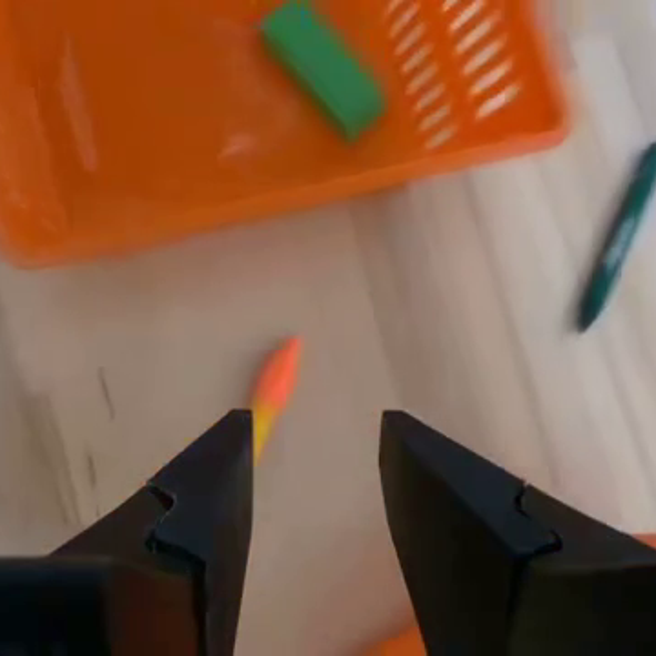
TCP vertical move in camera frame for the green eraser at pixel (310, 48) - Up
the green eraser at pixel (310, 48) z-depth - 20 centimeters
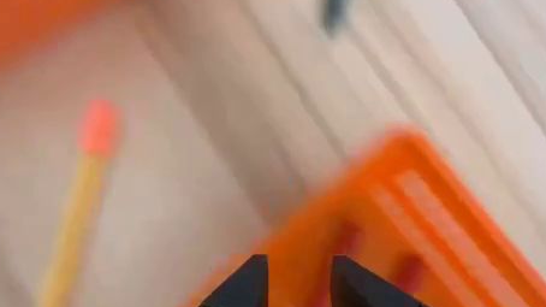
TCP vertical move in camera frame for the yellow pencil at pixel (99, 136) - Up
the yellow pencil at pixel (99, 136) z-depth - 19 centimeters
